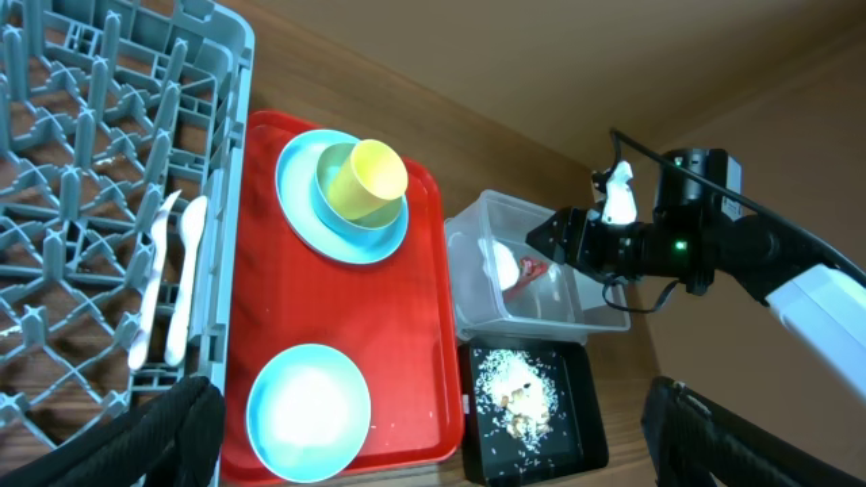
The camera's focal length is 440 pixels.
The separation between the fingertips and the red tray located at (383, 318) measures 45 cm.
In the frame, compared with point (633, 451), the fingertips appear higher.
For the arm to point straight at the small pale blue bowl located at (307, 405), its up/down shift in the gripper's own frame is 26 cm down.
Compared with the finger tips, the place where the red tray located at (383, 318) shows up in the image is higher.
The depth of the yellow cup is 48 cm.
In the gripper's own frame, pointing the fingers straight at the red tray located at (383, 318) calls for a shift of 6 cm left and 24 cm down.
